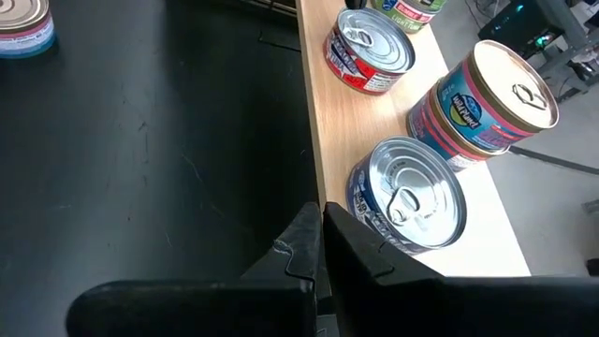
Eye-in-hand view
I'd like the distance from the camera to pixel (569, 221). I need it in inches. 80.3 in
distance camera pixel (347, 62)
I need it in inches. 10.7 in
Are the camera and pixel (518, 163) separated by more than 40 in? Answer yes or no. yes
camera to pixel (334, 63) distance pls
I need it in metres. 0.281 m
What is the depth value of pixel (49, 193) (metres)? 0.280 m
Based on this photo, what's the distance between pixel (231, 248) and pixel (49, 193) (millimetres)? 178 mm
